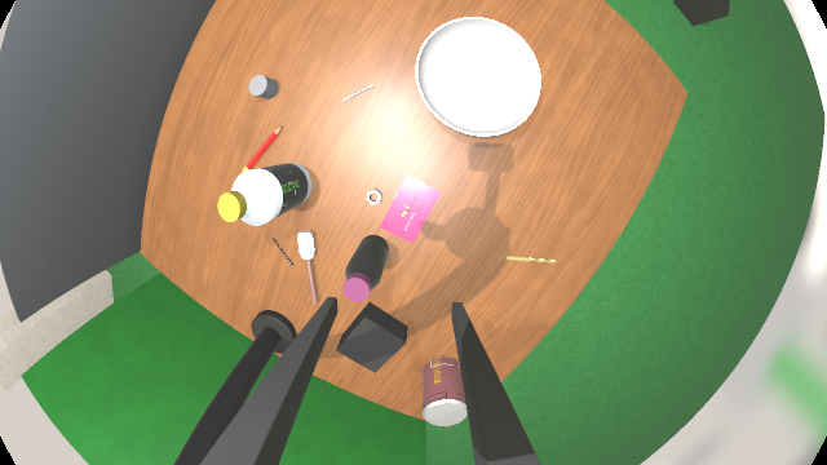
(1) Estimate depth: the screwdriver at [308, 253]. Reply in plain English.
Solution: As far as I can tell, the screwdriver at [308, 253] is 15.9 in from the camera.
(2) The gripper must shift which way to line up with the nut, left or right? Reply in plain English.
Solution: Relative to the end effector, the nut falls on the left.
(3) How far must the end effector move forward until its tips are level with the bottle at [366, 268]? Reply in plain English.
Solution: Along the gripper's pointing direction, the bottle at [366, 268] lies ahead of the fingertips by 6.1 in.
(4) From fingertips to the drill bit at [527, 258], what's the distance? Reply in plain English.
Solution: From the fingertips, the distance to the drill bit at [527, 258] comes to 12.5 in.
(5) closest to fingertips? the box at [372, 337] / the bottle at [265, 194]
Reply in plain English.
Solution: Between the box and the bottle at [265, 194], the closer to the fingers is the bottle.
